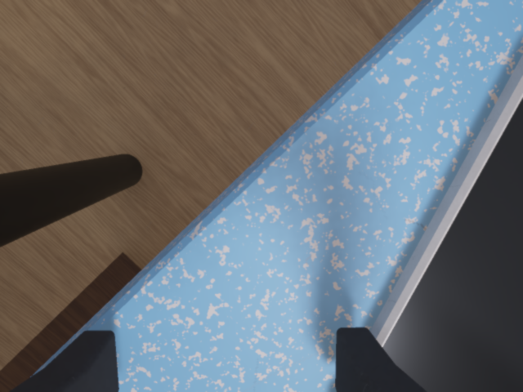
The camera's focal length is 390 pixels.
lateral delta fingertips to point [507, 86]
76 millimeters right

Before grasping point [389, 64], what lateral and vertical alignment move is needed?
44 millimeters right, 81 millimeters up

Point [273, 188]: how do the jaws need to move on all three axes to get there?
13 millimeters right, 48 millimeters up, 8 millimeters forward

How far forward must the end effector still travel before its fingertips draw even with point [507, 86]?
approx. 8 millimeters

How far is point [389, 64] beyond where the jaws currently end, along the gripper axis?
approx. 10 millimeters

